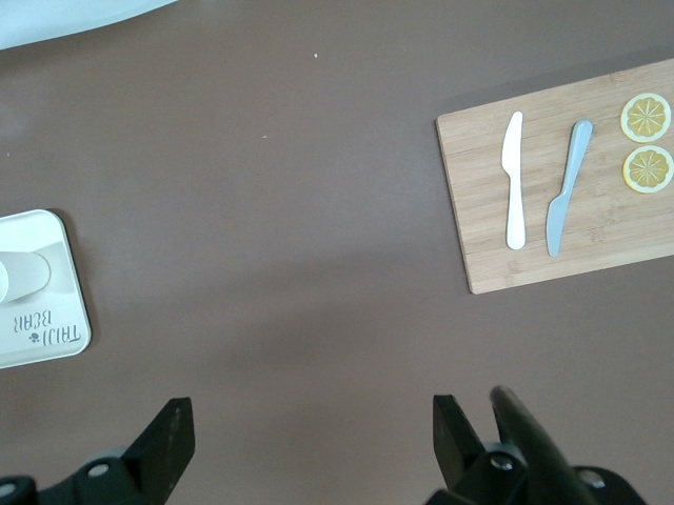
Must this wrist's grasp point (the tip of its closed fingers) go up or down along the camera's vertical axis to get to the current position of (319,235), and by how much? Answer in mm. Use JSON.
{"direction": "up", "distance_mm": 86}

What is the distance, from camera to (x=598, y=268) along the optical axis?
527mm

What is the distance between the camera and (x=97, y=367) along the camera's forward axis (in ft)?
2.00

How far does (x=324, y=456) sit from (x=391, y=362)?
172 millimetres

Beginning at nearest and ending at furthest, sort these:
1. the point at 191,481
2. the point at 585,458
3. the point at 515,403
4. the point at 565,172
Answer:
the point at 515,403, the point at 565,172, the point at 585,458, the point at 191,481

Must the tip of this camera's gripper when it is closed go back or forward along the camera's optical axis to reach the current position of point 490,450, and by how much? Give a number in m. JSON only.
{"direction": "back", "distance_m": 0.054}

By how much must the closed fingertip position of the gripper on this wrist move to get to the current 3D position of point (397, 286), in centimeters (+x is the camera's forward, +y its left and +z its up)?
(39.7, -9.0, 1.5)

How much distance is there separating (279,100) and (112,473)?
0.52 metres

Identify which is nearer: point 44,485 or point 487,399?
point 487,399

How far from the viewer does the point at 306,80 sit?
1.796 ft

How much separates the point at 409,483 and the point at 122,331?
475mm

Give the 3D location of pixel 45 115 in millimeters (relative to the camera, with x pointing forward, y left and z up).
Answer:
(583, 424, 201)

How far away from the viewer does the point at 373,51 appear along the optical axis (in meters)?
0.54

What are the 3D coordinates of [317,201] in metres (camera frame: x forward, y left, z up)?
(0.560, 0.030, 0.072)

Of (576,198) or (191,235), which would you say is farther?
(191,235)

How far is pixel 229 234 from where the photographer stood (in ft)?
1.89

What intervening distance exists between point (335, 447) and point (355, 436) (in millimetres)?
35

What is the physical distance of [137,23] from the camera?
0.56 meters

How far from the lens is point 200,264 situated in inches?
22.91

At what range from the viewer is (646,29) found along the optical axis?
50.6 centimetres

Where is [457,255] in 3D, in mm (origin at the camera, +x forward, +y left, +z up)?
(550, -159, -1)

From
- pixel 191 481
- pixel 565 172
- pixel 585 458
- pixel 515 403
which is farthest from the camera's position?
pixel 191 481

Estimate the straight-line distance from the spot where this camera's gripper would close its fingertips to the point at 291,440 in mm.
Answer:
483

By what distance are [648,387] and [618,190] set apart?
269 millimetres

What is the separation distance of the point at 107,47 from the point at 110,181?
18.6 cm

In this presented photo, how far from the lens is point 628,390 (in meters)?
0.55

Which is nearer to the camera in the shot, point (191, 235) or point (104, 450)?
point (191, 235)
